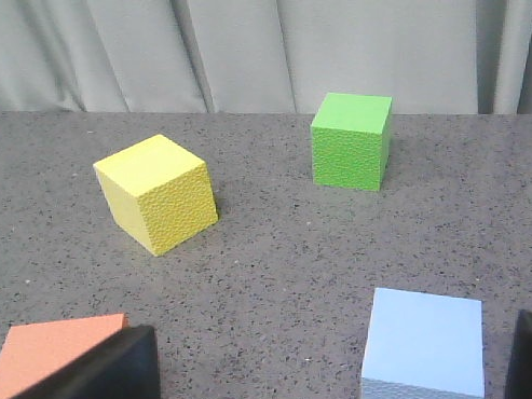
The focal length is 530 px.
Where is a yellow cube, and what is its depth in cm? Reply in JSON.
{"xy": [158, 192], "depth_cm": 38.8}
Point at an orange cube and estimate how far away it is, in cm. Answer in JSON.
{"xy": [51, 351], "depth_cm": 27.5}
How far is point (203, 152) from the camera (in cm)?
52.8
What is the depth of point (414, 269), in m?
0.401
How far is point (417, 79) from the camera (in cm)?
55.1
